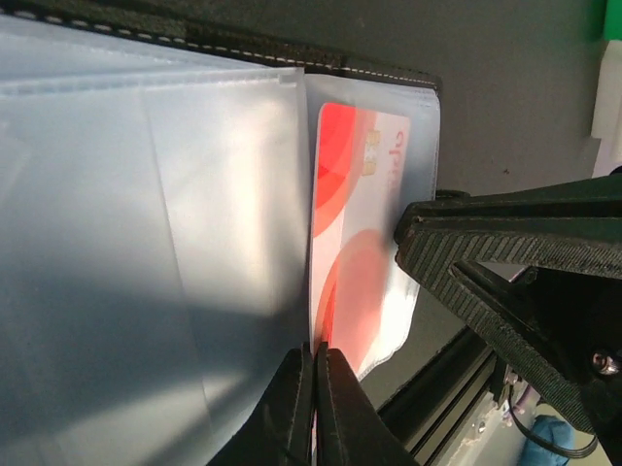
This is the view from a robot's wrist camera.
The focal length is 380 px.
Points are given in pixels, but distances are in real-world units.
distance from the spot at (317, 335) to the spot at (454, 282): 0.04 metres.
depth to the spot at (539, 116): 0.25 metres.
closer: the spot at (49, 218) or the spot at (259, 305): The spot at (49, 218).
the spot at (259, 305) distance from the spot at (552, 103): 0.27 metres.
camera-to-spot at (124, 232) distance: 0.06 metres.
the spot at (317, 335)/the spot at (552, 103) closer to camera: The spot at (317, 335).
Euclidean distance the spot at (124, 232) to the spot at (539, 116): 0.27 metres.
